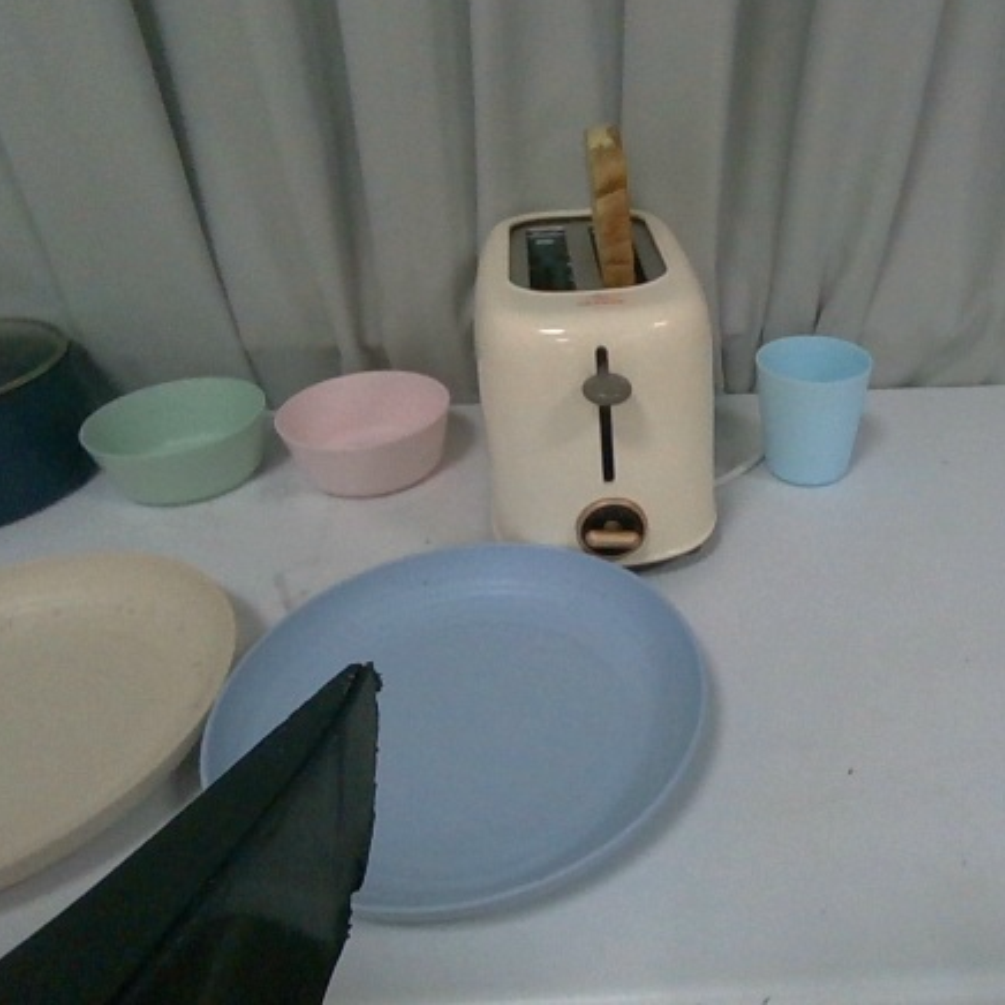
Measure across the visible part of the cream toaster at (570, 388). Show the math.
Actual size ≈ 12.6 cm
Opposite edges: (481, 390), (711, 386)
Size in the image = sqrt((711 - 481)^2 + (390 - 386)^2) = 230 px
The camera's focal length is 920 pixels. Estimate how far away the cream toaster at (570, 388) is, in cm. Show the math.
Depth = focal length * actual size / size in the image = 920 * 12.6 / 230 = 50.4 cm
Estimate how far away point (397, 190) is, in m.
0.620
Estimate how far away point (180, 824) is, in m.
0.075
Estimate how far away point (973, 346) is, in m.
0.735
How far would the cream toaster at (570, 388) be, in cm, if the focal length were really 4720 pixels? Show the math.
Depth = focal length * actual size / size in the image = 4720 * 12.6 / 230 = 258.6 cm
